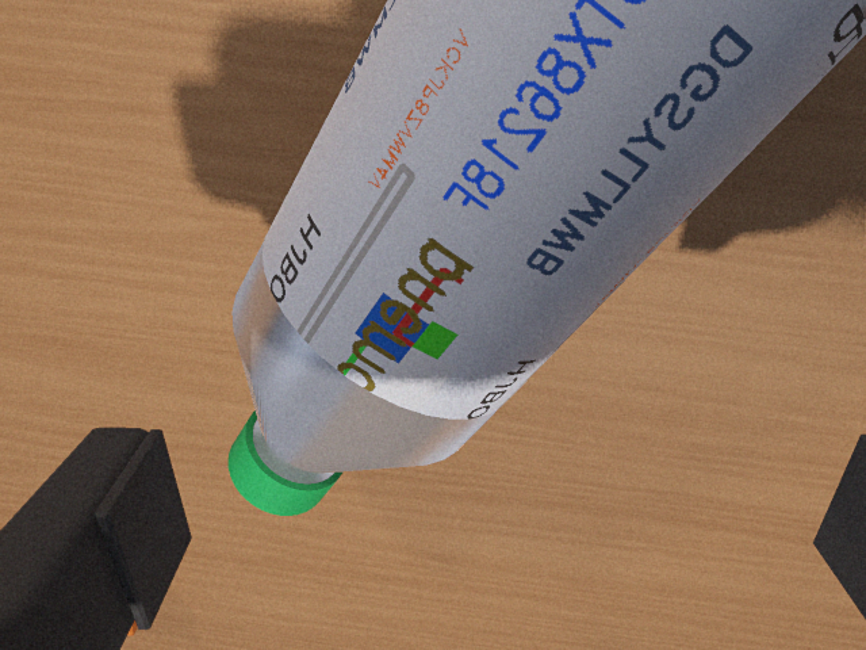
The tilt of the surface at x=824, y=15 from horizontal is 32 degrees.
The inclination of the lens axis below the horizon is 56 degrees.
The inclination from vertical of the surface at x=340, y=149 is 35 degrees.
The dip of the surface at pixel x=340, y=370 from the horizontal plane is 15 degrees.
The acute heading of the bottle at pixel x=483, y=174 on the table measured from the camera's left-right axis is 58 degrees.
